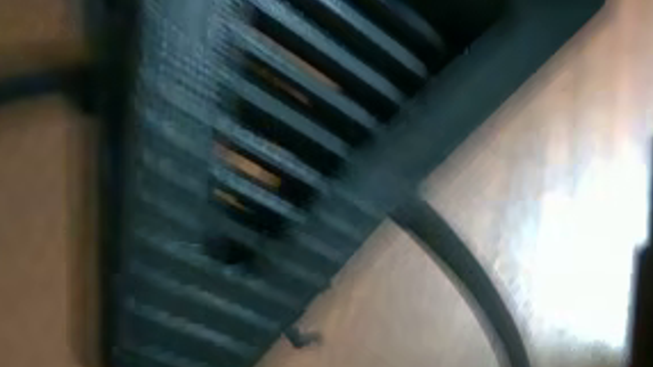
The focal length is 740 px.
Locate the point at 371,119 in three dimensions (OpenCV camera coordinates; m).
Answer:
(0.006, -0.008, 0.092)

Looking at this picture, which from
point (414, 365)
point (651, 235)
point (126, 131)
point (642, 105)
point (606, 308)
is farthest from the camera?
point (642, 105)

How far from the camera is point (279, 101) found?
8.6 centimetres

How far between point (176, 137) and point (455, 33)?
3.9cm

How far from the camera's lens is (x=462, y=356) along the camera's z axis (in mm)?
489

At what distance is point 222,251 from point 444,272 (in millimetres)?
449

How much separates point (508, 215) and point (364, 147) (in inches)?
18.82

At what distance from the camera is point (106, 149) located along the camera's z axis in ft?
0.27

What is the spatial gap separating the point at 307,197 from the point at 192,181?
14 mm

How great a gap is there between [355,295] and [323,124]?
42.3cm

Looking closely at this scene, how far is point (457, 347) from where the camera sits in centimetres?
49.3

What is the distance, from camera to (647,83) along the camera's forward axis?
2.074 feet

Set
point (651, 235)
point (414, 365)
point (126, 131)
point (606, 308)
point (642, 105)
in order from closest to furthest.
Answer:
point (126, 131) < point (414, 365) < point (606, 308) < point (651, 235) < point (642, 105)

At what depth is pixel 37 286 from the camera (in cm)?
48.6

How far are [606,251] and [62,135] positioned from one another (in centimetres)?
40.1

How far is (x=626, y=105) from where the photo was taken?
0.62m

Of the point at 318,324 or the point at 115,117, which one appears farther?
the point at 318,324

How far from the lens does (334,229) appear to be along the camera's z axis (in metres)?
0.09

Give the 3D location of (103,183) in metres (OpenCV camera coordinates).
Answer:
(-0.023, 0.000, 0.080)

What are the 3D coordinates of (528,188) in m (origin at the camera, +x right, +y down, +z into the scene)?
(0.157, 0.003, 0.563)

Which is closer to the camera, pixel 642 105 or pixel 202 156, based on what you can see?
pixel 202 156

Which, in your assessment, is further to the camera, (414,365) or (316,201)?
(414,365)

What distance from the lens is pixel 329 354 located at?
1.579ft
